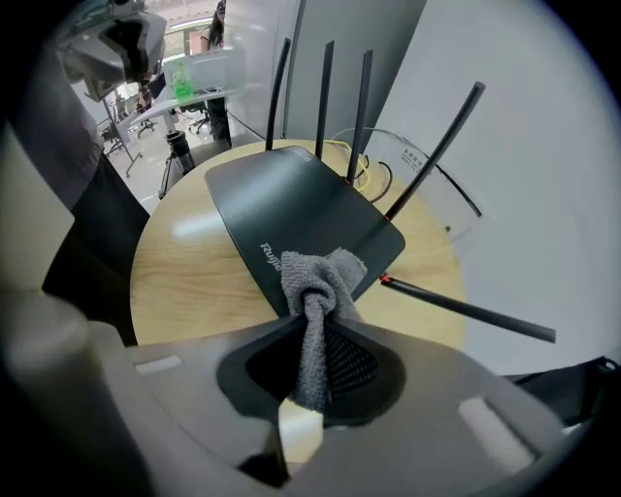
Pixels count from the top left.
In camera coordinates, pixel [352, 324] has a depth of 3.5 inches.
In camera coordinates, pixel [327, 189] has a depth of 7.4 inches.
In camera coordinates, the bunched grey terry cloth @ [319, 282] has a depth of 4.3 inches.
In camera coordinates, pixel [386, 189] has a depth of 10.8 inches.
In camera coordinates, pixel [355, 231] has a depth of 6.4 inches.
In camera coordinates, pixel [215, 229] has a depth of 7.2 inches.
